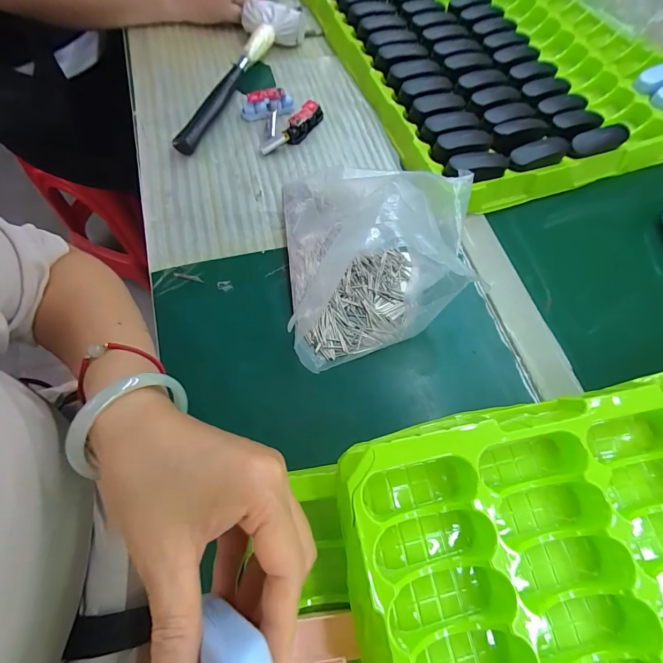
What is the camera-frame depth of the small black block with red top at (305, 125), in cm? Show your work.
Opposite edges: (320, 106), (286, 141)
Real size parallel to the image plane ≈ 5.5 cm
Size in pixels = √((320 - 286)² + (141 - 106)²) = 49 px
Focal length ≈ 360 px
Depth = focal length · real size / size in pixels = 360 · 5.5 / 49 = 40.4 cm
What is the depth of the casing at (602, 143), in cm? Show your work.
Opposite edges: (570, 148), (629, 133)
Real size parallel to the image plane ≈ 6.5 cm
Size in pixels = √((629 - 570)² + (148 - 133)²) = 61 px
Depth = focal length · real size / size in pixels = 360 · 6.5 / 61 = 38.4 cm
